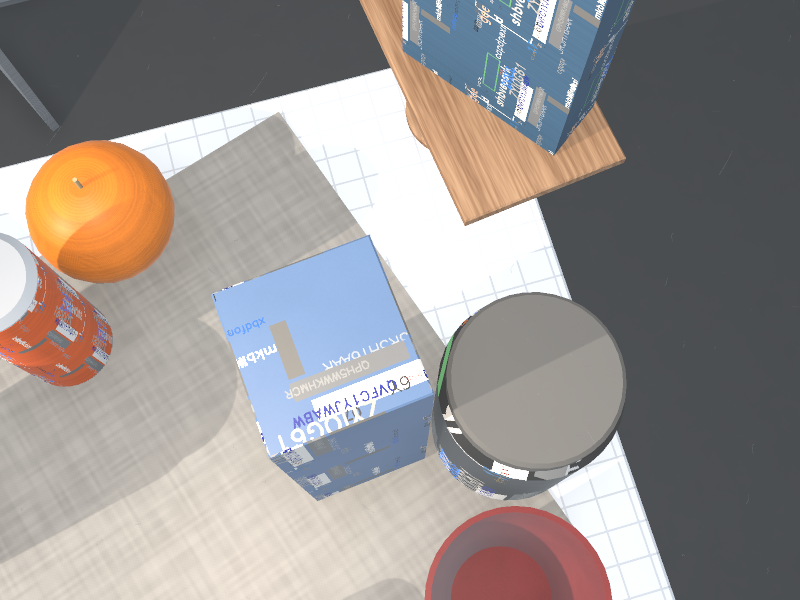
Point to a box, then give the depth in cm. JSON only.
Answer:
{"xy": [329, 368], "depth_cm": 37.7}

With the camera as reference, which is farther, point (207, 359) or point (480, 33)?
point (207, 359)

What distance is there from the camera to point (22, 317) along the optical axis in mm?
468

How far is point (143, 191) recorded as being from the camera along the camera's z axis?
1.814ft

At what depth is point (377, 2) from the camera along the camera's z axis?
541mm

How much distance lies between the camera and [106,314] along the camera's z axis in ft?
1.973

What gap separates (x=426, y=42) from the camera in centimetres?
50.5

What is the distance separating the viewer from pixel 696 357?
5.015 feet

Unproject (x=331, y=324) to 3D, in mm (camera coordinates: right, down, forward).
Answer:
(-27, 10, 382)

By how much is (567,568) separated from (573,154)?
218 millimetres

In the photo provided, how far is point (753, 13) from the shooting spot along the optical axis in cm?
169.5

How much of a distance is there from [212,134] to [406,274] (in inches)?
6.23

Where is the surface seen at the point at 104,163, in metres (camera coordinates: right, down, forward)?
(-0.166, -0.077, 0.548)

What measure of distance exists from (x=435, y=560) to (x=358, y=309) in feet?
0.506

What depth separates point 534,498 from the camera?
56.9 centimetres

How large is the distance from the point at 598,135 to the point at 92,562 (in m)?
0.371

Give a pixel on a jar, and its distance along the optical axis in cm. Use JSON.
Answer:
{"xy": [526, 395], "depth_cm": 44.2}

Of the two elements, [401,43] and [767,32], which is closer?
[401,43]

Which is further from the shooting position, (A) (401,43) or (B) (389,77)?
(B) (389,77)
